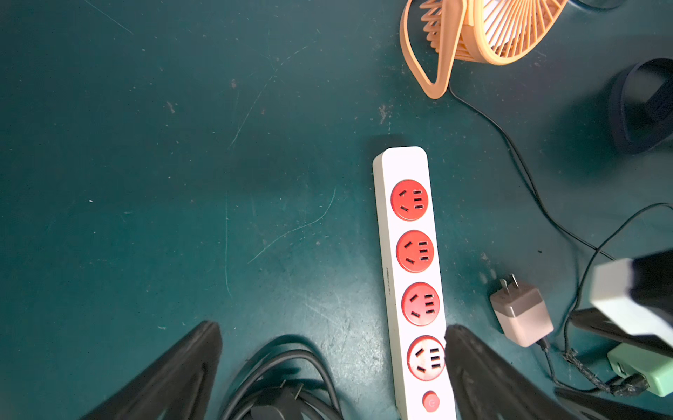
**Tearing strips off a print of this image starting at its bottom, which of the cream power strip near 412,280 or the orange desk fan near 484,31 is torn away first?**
the cream power strip

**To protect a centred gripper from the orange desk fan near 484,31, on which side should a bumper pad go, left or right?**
right

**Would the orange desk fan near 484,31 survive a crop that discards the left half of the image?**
yes

